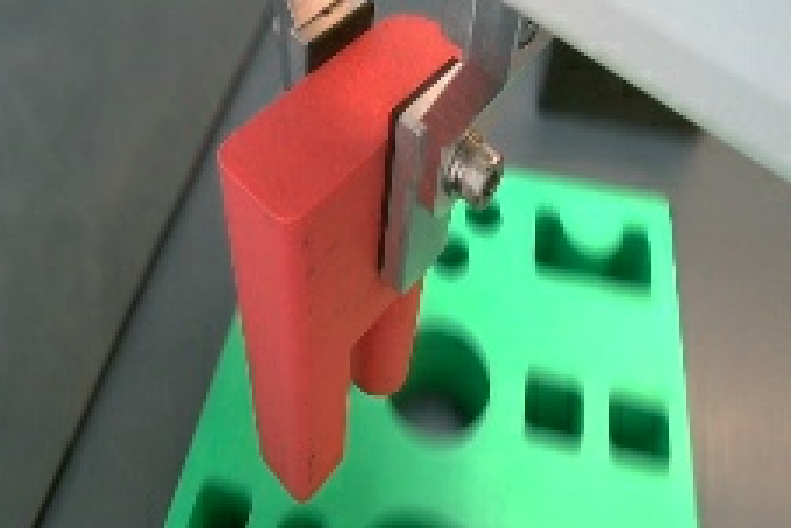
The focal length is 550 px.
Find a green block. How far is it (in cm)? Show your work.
Position in the image: (530, 477)
Edge pixels: (172, 506), (692, 462)
Size in the image = √((692 − 172)² + (506 − 462)²) = 522 px
Physical size ≈ 24.1 cm
Distance from the camera = focal length × physical size ÷ size in the image = 550 × 24.1 ÷ 522 = 25.4 cm
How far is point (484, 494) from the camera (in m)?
0.249
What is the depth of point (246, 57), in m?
0.487
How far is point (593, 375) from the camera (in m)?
0.272
